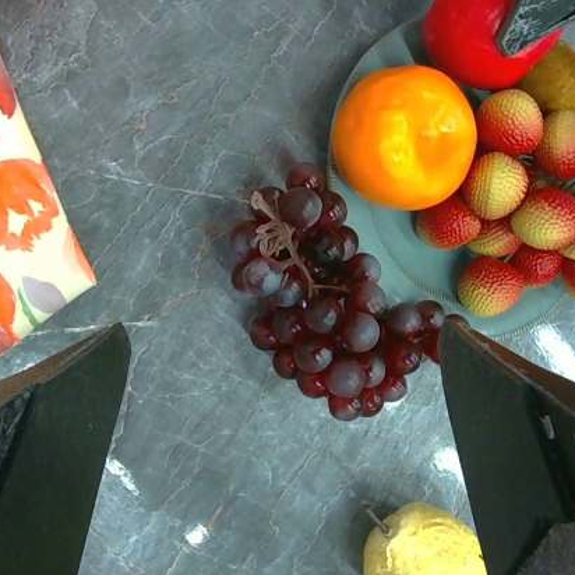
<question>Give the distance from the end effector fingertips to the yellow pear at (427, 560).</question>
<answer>22.6 cm</answer>
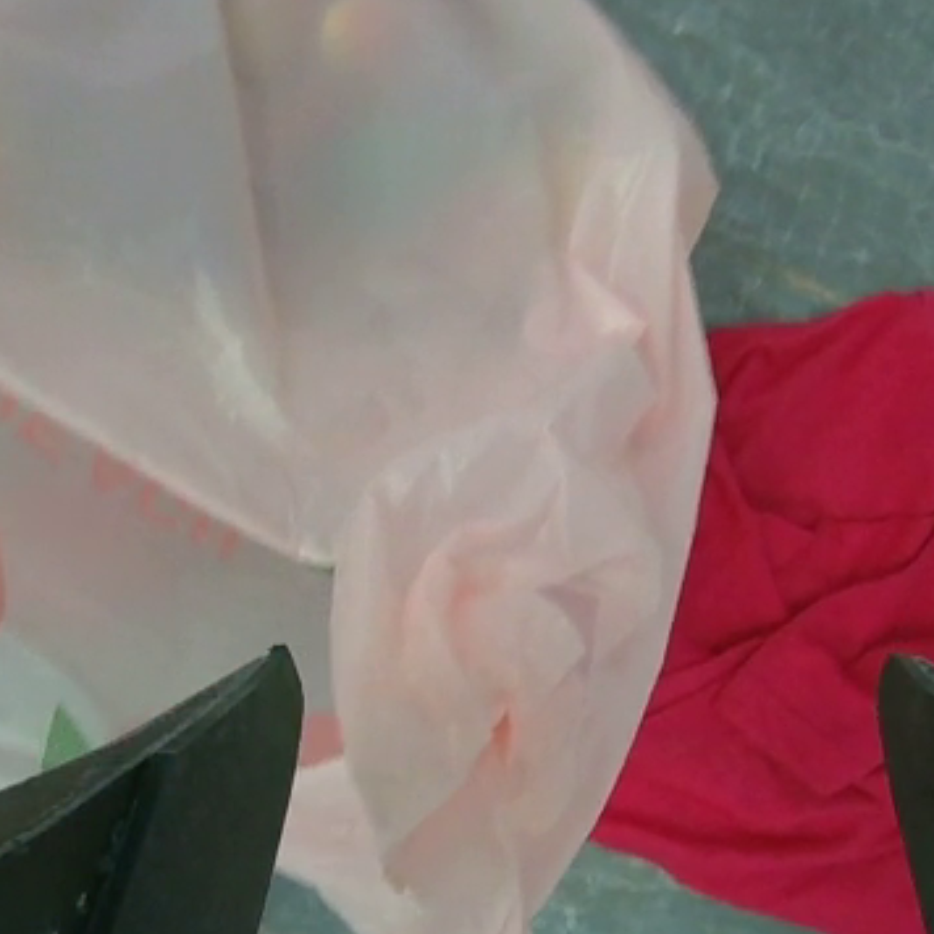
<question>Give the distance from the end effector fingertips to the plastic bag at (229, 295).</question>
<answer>20.2 cm</answer>
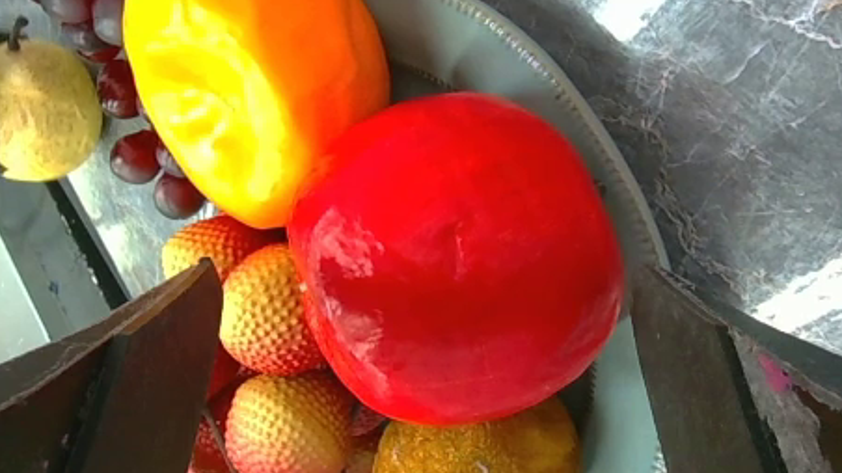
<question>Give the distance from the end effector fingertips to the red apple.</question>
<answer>1.0 cm</answer>
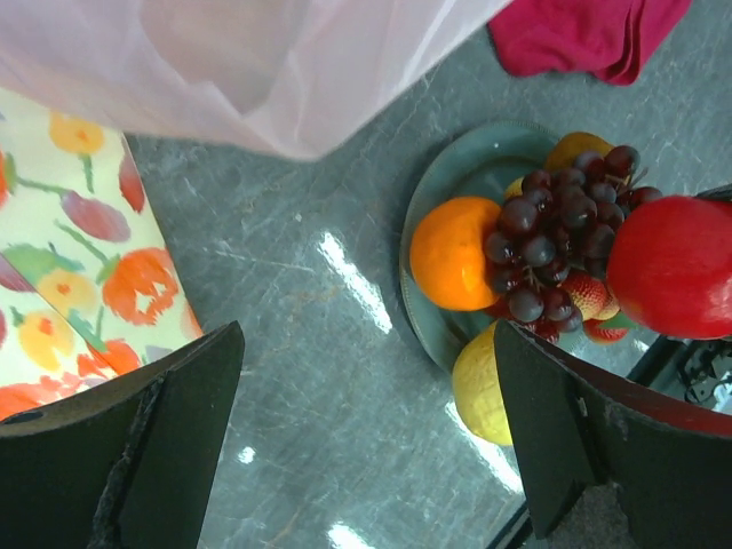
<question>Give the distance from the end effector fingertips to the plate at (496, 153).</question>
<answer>25.9 cm</answer>
